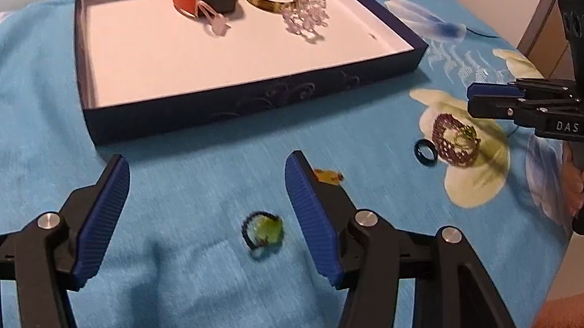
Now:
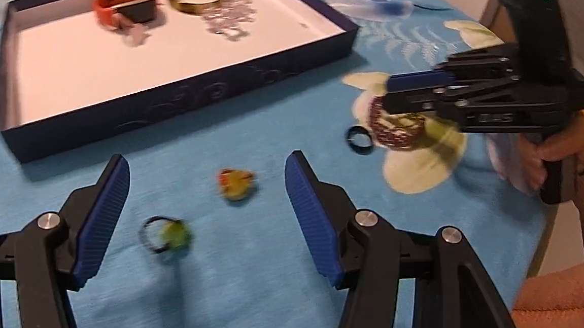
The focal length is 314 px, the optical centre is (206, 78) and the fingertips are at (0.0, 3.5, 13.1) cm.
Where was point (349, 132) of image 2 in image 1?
[417, 144]
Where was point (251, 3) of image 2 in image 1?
[325, 8]
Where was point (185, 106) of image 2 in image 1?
[274, 103]
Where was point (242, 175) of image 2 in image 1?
[332, 175]
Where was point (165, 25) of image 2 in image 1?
[244, 19]
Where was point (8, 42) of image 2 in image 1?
[81, 16]
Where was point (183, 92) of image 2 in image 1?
[277, 88]
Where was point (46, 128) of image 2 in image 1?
[133, 111]
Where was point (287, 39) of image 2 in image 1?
[360, 49]
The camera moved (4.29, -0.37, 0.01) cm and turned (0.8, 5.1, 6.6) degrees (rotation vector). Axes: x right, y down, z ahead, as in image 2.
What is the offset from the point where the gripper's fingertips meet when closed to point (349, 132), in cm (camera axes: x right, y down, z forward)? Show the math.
Same point in image 1: (417, 144)
Lens distortion: too large to triangulate
Estimated depth ≈ 20.4 cm
Right of the camera ≈ 10.1 cm
Down from the camera ≈ 3.8 cm
From the fingertips = (right, down, depth) - fingertips = (10.1, 3.8, 20.4) - (0.0, 3.5, 13.1) = (10.1, 0.3, 7.3) cm
Between the fingers? no
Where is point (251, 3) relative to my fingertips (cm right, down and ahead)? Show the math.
Same point in image 1: (325, 8)
Lens distortion: too large to triangulate
Estimated depth ≈ 34.3 cm
Right of the camera ≈ 5.0 cm
Down from the camera ≈ -8.4 cm
From the fingertips = (right, down, depth) - fingertips = (5.0, -8.4, 34.3) - (0.0, 3.5, 13.1) = (5.0, -11.9, 21.2) cm
Between the fingers? no
